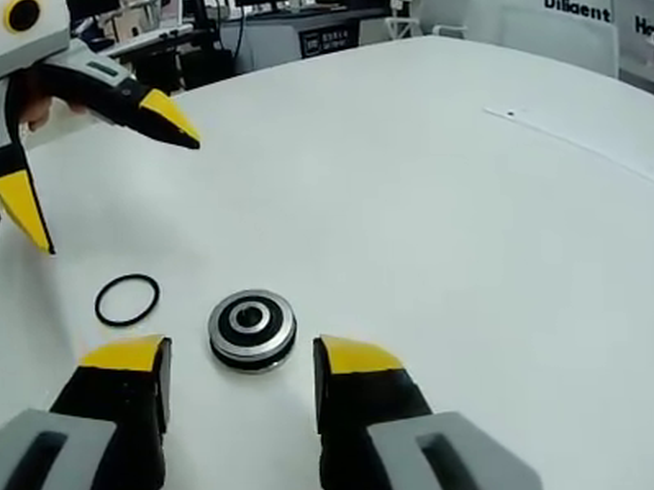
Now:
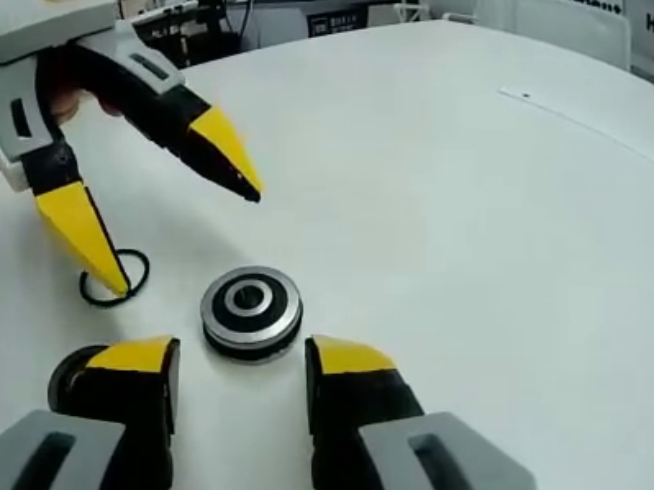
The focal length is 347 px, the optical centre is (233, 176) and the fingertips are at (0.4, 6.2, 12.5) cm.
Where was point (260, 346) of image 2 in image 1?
[261, 358]
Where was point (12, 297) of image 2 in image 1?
[30, 322]
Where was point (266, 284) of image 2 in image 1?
[264, 305]
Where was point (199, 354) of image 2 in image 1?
[206, 366]
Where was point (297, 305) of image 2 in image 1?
[291, 322]
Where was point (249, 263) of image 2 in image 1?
[249, 284]
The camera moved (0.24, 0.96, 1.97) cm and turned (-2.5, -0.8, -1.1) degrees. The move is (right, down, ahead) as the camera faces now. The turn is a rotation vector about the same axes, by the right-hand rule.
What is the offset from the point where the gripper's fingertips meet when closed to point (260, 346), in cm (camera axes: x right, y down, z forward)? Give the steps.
Same point in image 1: (261, 358)
Lens distortion: too large to triangulate
Estimated depth ~ 12.2 cm
Right of the camera ~ 1.1 cm
Down from the camera ~ 6.6 cm
Offset = (right, down, depth) - fingertips = (1.1, 6.6, 12.2) - (0.4, 6.2, 12.5) = (0.7, 0.4, -0.3) cm
Between the fingers? yes
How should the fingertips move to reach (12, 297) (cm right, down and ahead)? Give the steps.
Same point in image 1: (30, 322)
Lens distortion: too large to triangulate
Estimated depth ~ 17.8 cm
Right of the camera ~ -14.1 cm
Down from the camera ~ 7.7 cm
Offset = (right, down, depth) - fingertips = (-14.1, 7.7, 17.8) - (0.4, 6.2, 12.5) = (-14.5, 1.5, 5.3) cm
Between the fingers? no
